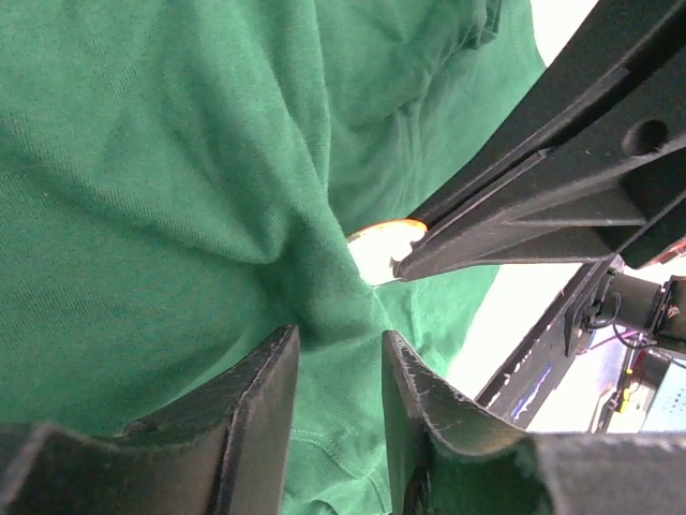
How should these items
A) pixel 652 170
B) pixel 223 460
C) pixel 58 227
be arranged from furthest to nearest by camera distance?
pixel 652 170 > pixel 58 227 > pixel 223 460

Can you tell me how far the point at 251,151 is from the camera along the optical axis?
12.9 cm

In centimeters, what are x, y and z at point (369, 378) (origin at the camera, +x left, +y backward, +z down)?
(-1.2, -20.2, 5.3)

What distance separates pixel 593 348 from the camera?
0.632 m

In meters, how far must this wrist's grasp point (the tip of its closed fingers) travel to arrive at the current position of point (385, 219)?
0.072

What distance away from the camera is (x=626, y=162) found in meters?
0.109

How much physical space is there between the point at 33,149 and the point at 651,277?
674mm

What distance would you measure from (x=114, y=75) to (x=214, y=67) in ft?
0.080

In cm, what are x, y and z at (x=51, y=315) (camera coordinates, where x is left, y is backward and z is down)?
(7.0, -11.4, 1.4)

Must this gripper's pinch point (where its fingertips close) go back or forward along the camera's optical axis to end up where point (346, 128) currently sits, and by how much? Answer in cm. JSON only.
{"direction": "forward", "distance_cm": 2.4}

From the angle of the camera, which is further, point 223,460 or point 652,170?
point 652,170

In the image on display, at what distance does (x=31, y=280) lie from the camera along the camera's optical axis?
10.9 cm

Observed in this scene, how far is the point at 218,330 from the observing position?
5.82 inches

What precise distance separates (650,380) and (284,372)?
3.747ft

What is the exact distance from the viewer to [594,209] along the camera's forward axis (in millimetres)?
138

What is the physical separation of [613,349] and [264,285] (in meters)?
0.828

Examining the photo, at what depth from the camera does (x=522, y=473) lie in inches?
1.30

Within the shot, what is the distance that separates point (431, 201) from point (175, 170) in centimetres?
7.5

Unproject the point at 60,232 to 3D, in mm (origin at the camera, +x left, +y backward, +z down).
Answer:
(66, -110, -6)

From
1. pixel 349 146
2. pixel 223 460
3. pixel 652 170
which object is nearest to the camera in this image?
pixel 223 460

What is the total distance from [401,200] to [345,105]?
0.055 m

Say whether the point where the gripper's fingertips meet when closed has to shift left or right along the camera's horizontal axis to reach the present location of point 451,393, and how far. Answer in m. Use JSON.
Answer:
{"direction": "right", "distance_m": 0.022}

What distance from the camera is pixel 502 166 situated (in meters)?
0.131

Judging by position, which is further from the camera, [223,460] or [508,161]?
[508,161]

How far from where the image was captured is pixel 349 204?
0.603 feet

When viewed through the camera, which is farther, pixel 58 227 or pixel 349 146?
pixel 349 146

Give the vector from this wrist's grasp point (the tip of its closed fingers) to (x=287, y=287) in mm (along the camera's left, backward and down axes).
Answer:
(17, -6, -15)
